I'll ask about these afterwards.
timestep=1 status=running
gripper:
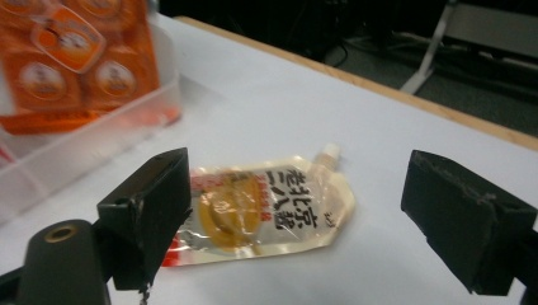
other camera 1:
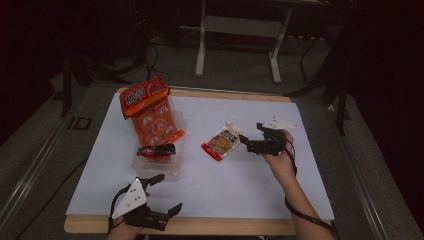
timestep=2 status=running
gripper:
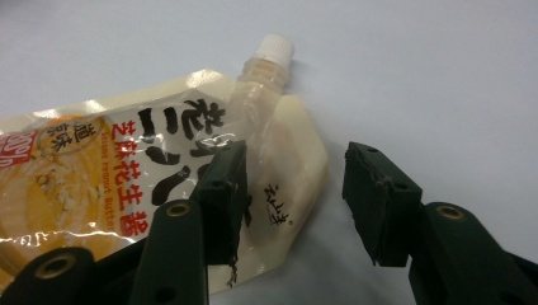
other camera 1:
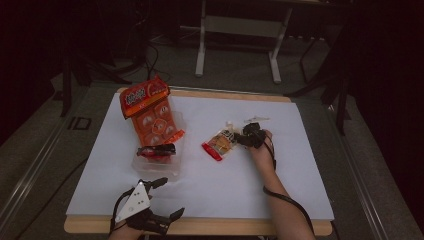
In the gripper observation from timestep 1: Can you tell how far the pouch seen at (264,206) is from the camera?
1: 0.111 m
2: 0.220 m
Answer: 2
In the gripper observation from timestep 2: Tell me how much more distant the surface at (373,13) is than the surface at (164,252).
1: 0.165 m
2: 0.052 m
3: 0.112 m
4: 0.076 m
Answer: 3
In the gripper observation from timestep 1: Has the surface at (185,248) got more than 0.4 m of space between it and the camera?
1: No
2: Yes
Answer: 1
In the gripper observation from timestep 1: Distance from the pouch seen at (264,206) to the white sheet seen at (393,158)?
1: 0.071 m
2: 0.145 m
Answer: 2
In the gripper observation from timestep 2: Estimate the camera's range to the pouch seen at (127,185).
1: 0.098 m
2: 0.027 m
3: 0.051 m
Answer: 1
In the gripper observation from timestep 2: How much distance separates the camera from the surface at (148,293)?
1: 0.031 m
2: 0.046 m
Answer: 2
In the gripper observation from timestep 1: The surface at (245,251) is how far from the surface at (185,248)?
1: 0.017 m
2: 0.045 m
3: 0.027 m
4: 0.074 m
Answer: 2
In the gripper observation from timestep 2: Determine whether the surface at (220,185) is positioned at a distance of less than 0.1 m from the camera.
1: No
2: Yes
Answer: 2
